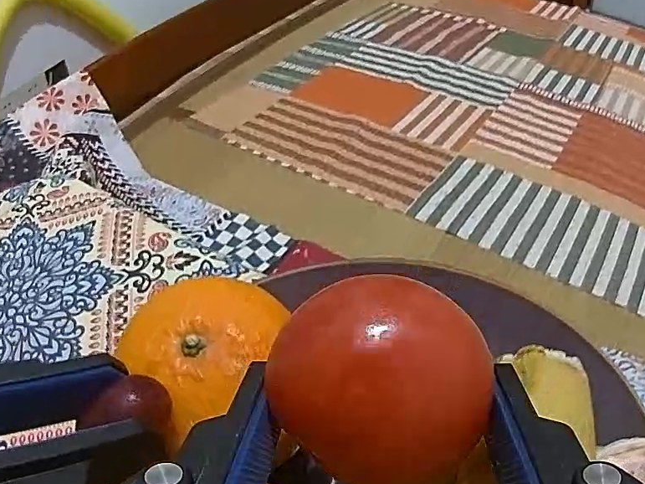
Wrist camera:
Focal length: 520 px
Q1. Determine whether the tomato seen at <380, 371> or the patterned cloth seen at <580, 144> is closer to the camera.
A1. the tomato

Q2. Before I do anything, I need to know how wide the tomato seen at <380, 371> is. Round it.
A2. approx. 5 cm

